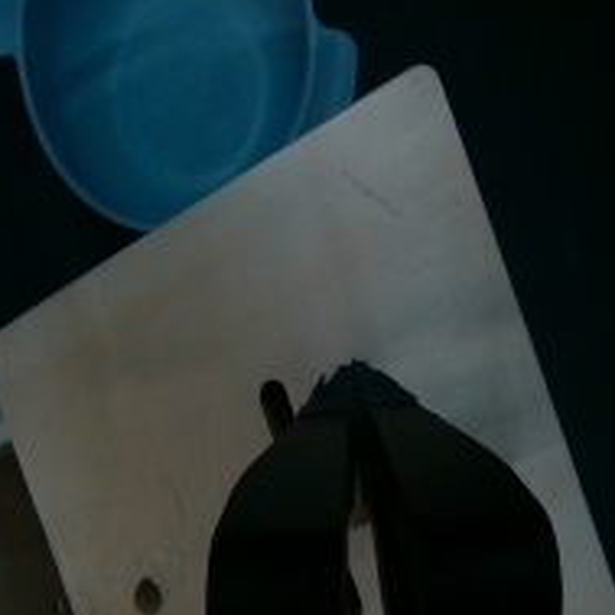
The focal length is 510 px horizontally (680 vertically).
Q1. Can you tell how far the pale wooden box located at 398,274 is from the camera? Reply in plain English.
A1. Approximately 0.162 m.

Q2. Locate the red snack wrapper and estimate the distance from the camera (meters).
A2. I don't see the red snack wrapper anywhere in the frame.

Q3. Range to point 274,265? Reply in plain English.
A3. Approximately 0.162 m.

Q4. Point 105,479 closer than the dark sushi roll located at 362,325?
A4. There isn't a dark sushi roll in this view.

